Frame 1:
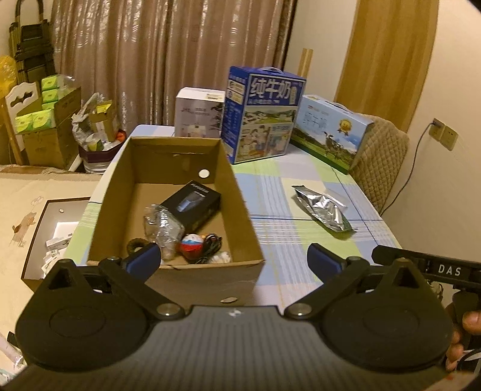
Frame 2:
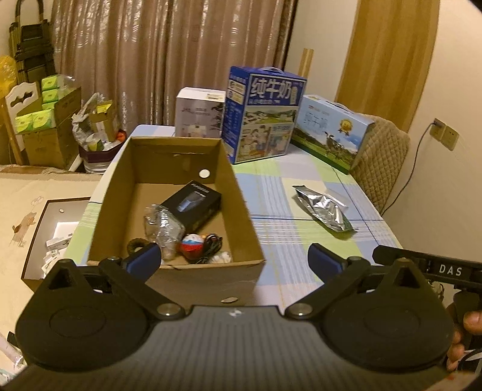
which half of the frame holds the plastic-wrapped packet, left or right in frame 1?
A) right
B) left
B
